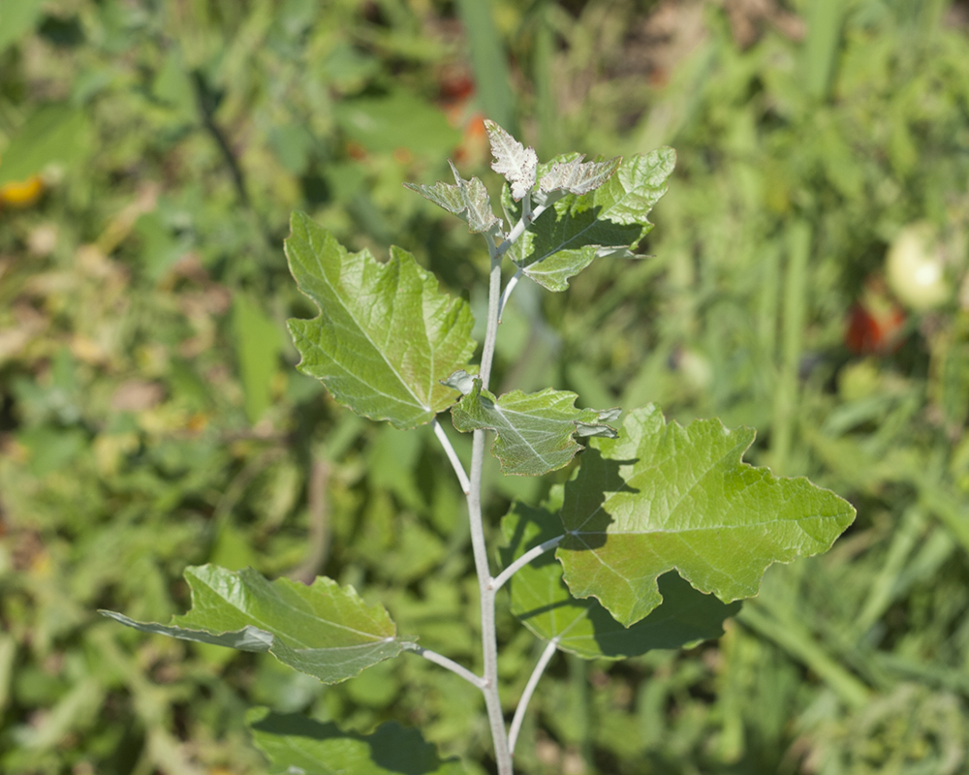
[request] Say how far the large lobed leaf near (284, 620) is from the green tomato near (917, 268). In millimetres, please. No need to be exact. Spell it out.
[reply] four hundred forty-one millimetres
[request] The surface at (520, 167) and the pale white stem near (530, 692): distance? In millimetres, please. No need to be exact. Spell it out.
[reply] one hundred twenty-five millimetres
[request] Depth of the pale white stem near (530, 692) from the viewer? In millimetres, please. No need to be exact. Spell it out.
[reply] three hundred five millimetres
